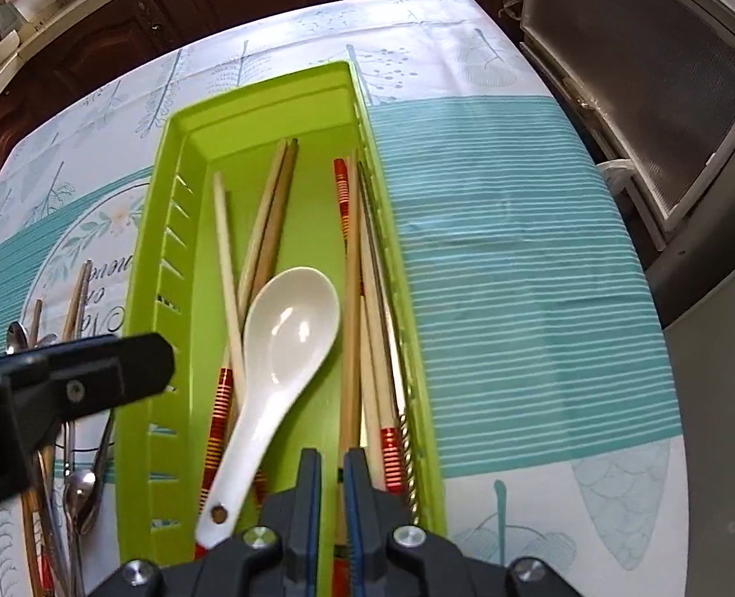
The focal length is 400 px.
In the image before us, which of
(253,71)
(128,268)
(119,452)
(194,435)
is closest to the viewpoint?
(119,452)

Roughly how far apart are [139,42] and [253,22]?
48.8cm

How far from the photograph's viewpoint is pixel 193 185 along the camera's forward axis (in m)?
0.219

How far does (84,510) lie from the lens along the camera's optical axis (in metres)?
0.149

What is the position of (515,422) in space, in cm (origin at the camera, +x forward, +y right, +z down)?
(15.1, 6.3, 5.0)

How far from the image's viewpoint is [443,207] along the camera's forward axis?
203mm

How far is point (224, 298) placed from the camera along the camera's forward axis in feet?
0.635

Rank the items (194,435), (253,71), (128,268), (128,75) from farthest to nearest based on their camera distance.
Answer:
(128,75) > (253,71) > (128,268) > (194,435)

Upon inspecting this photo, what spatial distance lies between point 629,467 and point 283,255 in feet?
0.641

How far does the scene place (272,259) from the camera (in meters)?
0.195

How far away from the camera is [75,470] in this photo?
0.543ft

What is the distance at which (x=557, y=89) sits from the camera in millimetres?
619

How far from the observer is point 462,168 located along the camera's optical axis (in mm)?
214

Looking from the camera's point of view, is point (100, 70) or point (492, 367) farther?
point (100, 70)

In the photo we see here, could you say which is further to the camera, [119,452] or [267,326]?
[267,326]

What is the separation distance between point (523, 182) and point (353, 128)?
0.107m

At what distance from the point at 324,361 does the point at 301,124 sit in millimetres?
155

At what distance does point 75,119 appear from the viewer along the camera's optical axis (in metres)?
0.360

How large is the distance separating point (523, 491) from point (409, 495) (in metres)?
0.049

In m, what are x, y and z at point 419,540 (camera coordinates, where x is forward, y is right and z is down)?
(0.072, 0.012, 0.051)

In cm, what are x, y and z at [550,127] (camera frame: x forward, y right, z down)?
(22.3, 12.1, -11.6)

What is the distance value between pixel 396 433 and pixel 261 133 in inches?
7.79
